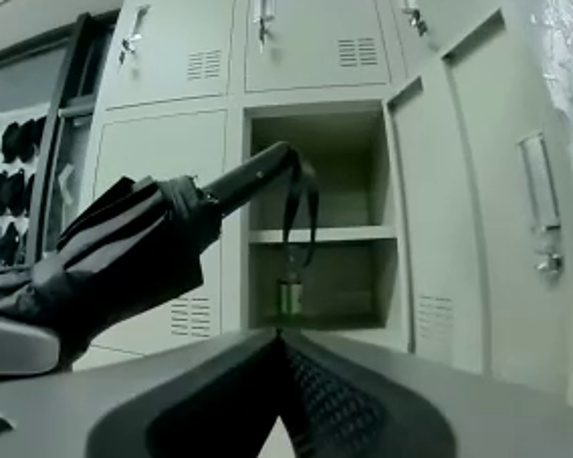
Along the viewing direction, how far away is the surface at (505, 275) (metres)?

About 0.283 m from the camera.

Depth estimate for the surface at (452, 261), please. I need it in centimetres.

It's about 35.3 cm away.

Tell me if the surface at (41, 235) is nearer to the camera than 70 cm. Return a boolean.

false

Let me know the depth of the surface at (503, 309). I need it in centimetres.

28.3 cm or so.

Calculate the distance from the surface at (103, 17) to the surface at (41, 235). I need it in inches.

Just about 54.8 in.

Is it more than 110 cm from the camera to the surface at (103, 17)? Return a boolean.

true

